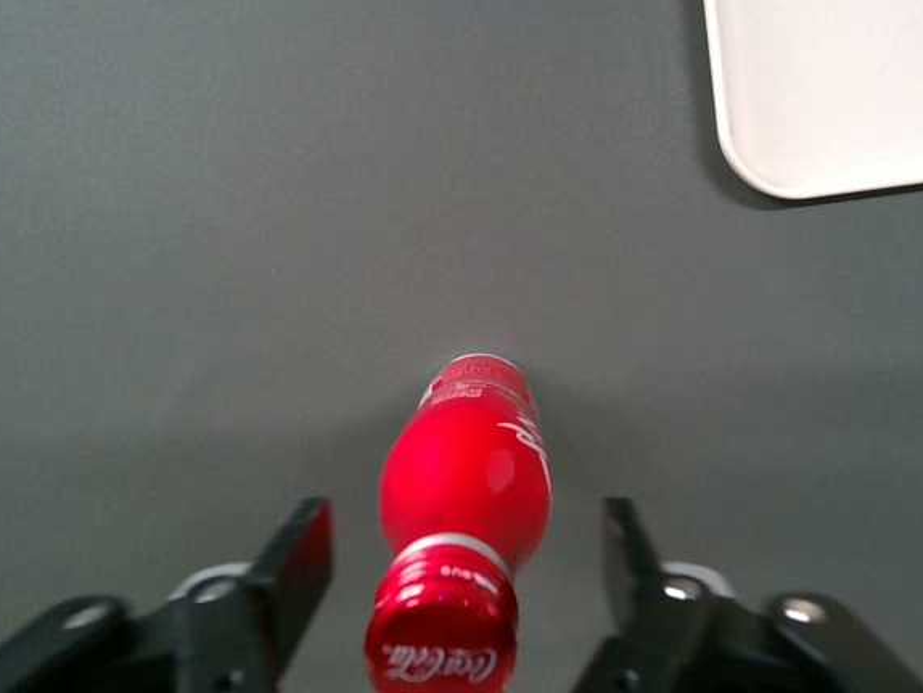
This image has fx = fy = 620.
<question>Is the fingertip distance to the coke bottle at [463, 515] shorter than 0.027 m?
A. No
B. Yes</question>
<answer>B. Yes</answer>
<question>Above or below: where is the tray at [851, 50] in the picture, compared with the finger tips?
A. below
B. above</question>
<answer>B. above</answer>
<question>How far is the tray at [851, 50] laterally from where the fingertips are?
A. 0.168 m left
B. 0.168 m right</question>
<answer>B. 0.168 m right</answer>
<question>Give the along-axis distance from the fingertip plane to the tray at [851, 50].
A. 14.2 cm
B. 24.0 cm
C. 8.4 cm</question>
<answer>A. 14.2 cm</answer>
